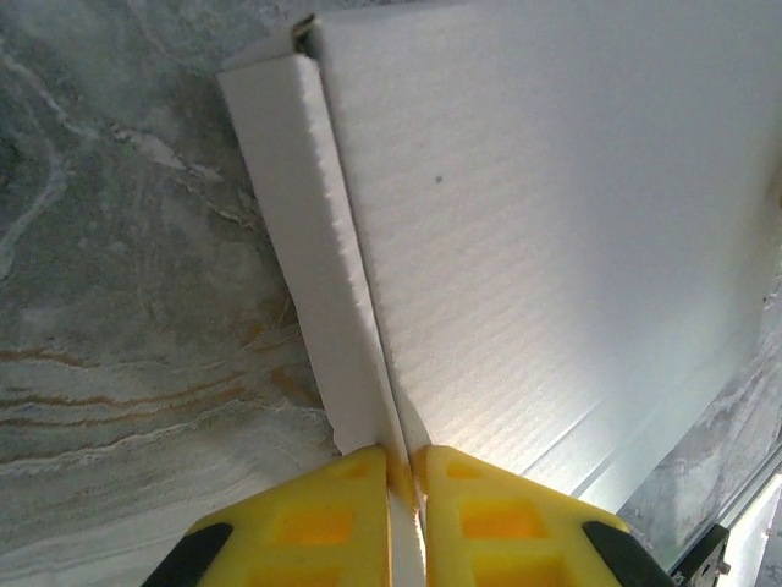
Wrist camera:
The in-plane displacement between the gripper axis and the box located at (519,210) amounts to 2.5 centimetres to the right and 4.3 centimetres up.
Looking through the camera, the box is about 10.5 centimetres away.
